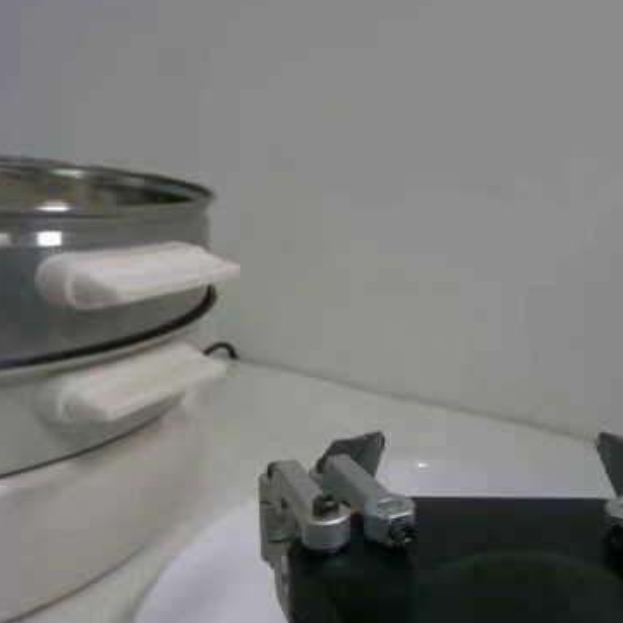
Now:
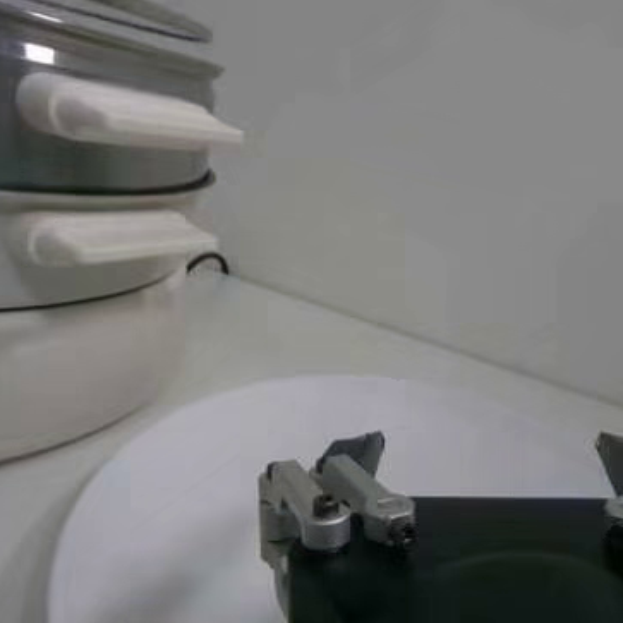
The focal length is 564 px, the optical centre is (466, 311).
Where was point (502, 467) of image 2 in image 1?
hidden
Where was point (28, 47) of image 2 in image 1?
[39, 235]
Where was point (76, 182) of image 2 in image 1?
[92, 341]
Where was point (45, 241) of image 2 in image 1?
[72, 403]
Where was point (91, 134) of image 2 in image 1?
[104, 304]
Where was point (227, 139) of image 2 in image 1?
[226, 276]
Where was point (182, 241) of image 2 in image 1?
[193, 372]
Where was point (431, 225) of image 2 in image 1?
[425, 292]
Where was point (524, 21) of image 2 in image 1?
[490, 94]
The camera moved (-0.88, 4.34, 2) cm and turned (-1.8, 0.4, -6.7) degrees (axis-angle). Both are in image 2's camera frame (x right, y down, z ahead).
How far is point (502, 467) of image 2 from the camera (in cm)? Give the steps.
Same point in image 1: hidden, so can't triangulate
Depth by eye ~ 40.3 cm
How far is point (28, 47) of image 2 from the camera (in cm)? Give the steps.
Same point in image 1: (39, 235)
Lens distortion: small
With the camera's turn undone = (39, 235) rotated by (1.8, -0.4, 6.7) degrees = (43, 166)
Disparity in y = 166 - 47 = 119 px
Pixels from centre = 166 - 311 = -145 px
Depth = (focal length * move down - pixels from centre * move ahead) / disparity = (564 * 4.34 - (-145) * 2) / 119 = (2447.76 - (-290)) / 119 = 2737.76 / 119 = 23.0 cm
